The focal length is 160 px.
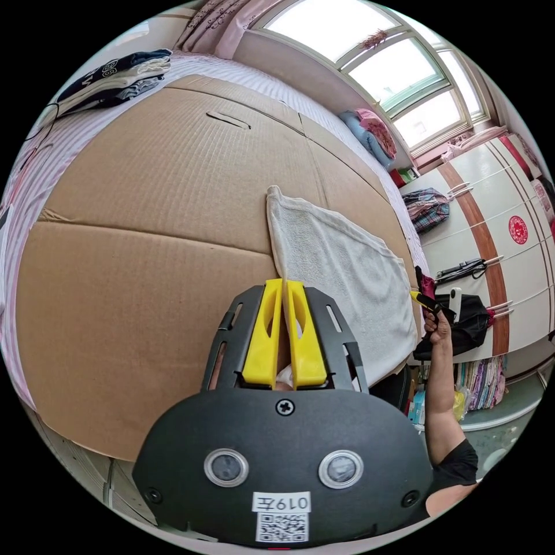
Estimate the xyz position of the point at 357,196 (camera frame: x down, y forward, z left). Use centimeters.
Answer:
(-40.7, 66.1, -36.4)

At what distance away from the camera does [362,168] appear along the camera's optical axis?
92.2cm

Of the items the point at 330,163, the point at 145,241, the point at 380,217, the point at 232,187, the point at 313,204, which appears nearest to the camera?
the point at 145,241

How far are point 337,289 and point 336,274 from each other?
3.8 cm

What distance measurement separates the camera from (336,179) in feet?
1.909

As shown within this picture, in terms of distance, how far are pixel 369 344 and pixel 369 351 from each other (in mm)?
22

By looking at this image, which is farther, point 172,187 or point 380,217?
point 380,217

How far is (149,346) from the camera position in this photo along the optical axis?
0.164 metres

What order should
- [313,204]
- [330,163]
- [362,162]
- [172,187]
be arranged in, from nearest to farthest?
[172,187]
[313,204]
[330,163]
[362,162]

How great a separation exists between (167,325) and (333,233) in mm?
421

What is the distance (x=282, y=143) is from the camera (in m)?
0.457

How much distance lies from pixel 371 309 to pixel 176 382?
20.17 inches

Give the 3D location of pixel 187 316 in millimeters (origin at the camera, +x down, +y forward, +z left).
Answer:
(48, 204, 131)

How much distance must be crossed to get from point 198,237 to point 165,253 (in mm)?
59

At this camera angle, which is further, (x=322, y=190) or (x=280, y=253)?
(x=322, y=190)

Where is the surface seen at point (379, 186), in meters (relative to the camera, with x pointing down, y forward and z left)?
(-0.774, 1.042, -0.800)

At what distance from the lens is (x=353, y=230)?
1.571 ft

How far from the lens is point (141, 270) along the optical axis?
7.04 inches

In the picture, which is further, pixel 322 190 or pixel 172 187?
pixel 322 190

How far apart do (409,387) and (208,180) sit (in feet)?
3.871

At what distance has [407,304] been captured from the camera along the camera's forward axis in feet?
2.077

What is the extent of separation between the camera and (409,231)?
1.328 m

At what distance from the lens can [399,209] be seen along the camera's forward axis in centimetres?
128.0
